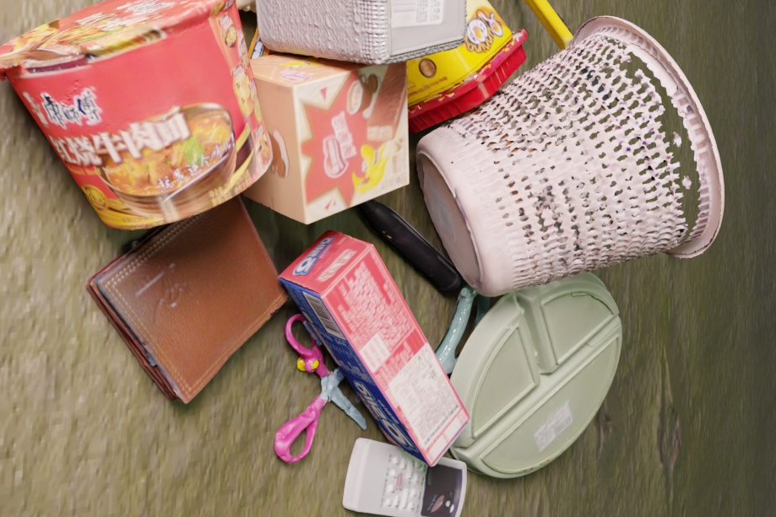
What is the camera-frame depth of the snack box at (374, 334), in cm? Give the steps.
Edges: (313, 243), (448, 449)
Actual span across the line of sight ≈ 18.9 cm
Span in the image = sqrt((448 - 313)^2 + (449 - 243)^2) = 246 px
Focal length ≈ 770 px
Distance = focal length * actual span / span in the image = 770 * 18.9 / 246 = 59.2 cm
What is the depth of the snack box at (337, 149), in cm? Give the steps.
Edges: (310, 58), (310, 224)
Actual span across the line of sight ≈ 11.2 cm
Span in the image = 224 - 58 = 166 px
Distance = focal length * actual span / span in the image = 770 * 11.2 / 166 = 52.0 cm
